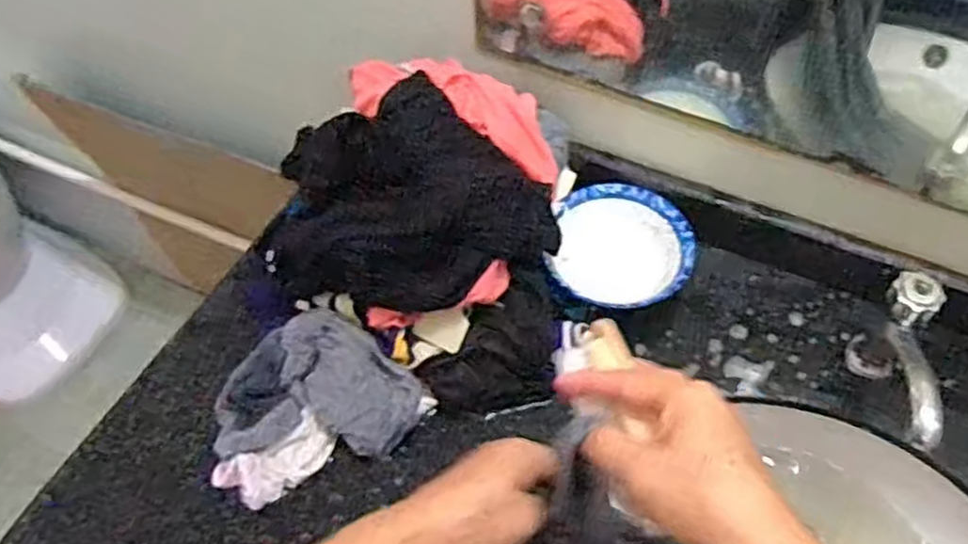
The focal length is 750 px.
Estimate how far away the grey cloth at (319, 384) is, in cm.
60.9
